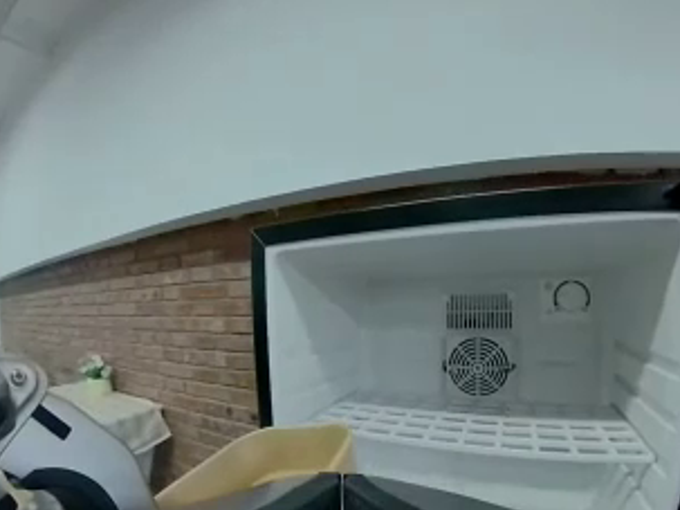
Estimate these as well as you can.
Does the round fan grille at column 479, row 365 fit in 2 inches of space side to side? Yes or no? no
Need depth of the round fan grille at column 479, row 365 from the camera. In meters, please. 0.439 meters.
